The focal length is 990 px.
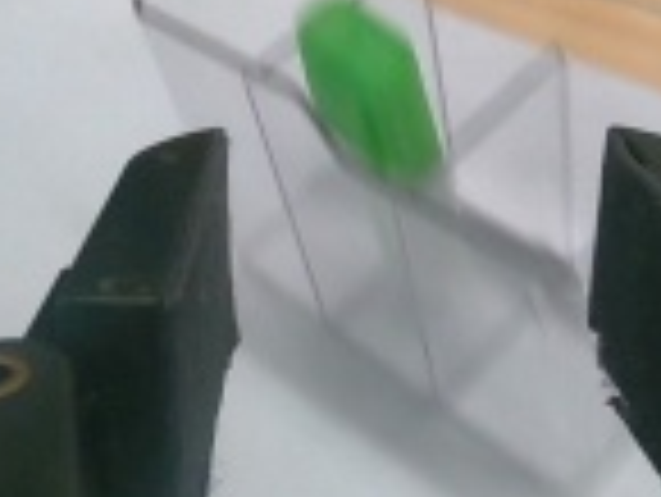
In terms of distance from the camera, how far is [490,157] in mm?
250

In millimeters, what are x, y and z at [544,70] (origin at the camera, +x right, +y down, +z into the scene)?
(50, -41, 228)

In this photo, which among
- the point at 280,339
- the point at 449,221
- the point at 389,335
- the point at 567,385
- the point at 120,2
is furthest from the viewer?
the point at 120,2

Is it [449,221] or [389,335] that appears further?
[389,335]

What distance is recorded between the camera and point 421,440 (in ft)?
0.85

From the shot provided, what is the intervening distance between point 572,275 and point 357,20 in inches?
3.30

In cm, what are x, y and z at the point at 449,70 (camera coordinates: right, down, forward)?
(3.1, -4.6, 25.4)

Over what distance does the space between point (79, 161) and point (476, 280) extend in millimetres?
193

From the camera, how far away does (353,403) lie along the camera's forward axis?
0.881 ft

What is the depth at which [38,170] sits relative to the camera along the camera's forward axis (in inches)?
13.88

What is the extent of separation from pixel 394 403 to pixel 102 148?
152mm

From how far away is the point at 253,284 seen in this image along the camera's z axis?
0.987ft

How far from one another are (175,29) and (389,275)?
7.5 cm

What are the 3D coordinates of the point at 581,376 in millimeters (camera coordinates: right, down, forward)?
(54, 27, 216)

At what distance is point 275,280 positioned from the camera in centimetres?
29.8

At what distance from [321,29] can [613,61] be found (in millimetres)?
67

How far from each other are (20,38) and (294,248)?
202mm

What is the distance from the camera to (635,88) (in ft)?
0.69

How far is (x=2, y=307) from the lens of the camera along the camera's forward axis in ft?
1.02

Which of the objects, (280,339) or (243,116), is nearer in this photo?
(243,116)

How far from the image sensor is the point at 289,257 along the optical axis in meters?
0.28

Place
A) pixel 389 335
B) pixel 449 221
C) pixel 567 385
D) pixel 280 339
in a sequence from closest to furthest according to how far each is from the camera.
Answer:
pixel 449 221
pixel 567 385
pixel 389 335
pixel 280 339
